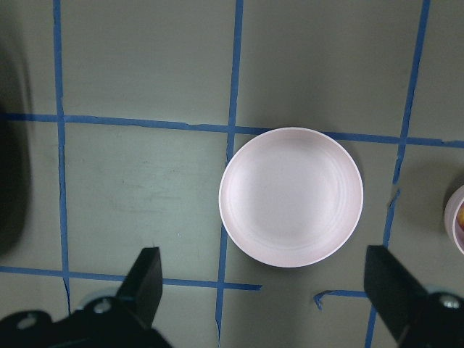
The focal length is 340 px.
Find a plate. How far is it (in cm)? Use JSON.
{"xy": [291, 190], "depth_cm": 48.6}
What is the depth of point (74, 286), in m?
0.524
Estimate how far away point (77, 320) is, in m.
0.096
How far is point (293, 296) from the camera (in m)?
0.521
